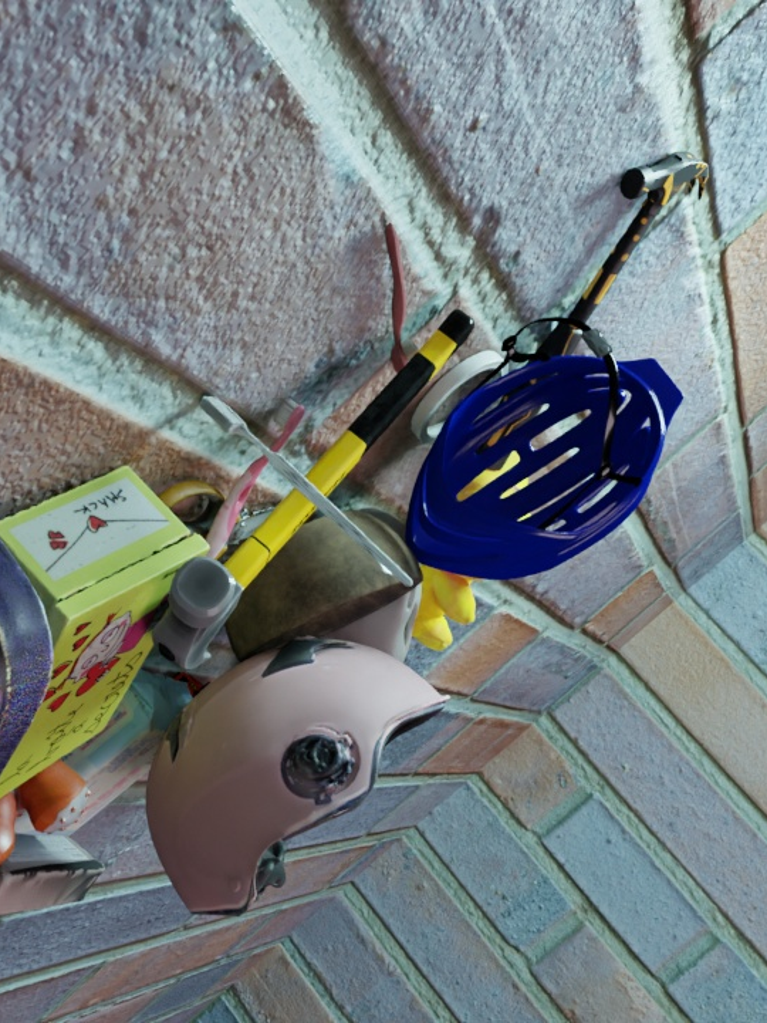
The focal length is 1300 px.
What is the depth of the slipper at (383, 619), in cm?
119.0
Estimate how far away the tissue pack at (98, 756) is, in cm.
106.1
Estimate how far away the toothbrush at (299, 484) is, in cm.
76.6
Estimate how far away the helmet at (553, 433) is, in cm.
99.1
